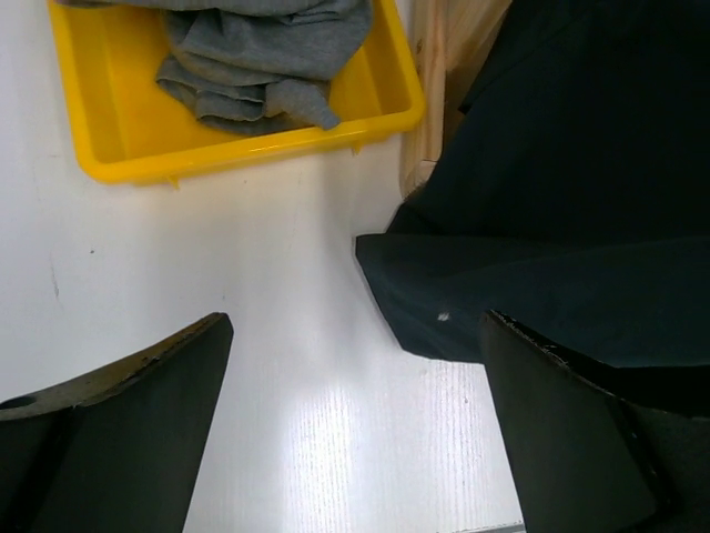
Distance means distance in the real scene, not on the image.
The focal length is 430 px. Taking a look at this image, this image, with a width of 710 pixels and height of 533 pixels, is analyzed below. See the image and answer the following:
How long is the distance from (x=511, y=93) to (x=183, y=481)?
279mm

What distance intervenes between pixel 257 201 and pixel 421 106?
14.9 centimetres

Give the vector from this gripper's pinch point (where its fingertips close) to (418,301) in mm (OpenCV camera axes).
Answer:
(42, 4, 130)

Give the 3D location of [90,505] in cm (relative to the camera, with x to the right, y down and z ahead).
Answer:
(-4.5, 4.1, 7.3)

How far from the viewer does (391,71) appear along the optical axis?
1.144ft

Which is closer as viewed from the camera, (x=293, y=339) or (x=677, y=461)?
(x=677, y=461)

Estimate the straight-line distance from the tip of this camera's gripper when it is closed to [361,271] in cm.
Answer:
20.7

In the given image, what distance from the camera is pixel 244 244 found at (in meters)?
0.34

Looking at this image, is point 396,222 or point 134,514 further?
point 396,222

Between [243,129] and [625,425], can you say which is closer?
[625,425]

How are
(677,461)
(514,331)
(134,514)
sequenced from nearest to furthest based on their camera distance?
(677,461)
(134,514)
(514,331)

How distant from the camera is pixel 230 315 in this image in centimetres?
33.3

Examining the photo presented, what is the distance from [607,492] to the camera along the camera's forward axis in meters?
0.07

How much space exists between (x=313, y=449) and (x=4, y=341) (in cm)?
23.5

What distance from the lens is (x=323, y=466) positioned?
0.33m

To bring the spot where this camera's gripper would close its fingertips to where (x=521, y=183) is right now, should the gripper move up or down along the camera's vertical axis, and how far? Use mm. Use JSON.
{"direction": "up", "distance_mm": 73}

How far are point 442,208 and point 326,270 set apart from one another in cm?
10.4

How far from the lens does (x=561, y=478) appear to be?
0.09 meters

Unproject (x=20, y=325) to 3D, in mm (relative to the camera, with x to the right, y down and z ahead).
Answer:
(-243, 42, 309)

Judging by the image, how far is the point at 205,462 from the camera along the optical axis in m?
0.31

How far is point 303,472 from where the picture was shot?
0.32 meters

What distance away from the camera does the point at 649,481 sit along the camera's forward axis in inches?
2.47

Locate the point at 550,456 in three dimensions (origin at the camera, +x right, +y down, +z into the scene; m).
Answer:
(0.043, 0.042, 0.094)

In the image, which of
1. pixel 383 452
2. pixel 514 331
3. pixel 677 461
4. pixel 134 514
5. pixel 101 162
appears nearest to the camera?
pixel 677 461

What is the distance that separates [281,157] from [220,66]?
0.266 feet

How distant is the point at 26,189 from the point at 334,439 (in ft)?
0.99

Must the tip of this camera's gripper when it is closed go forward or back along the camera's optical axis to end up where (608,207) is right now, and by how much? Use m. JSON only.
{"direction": "forward", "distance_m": 0.089}
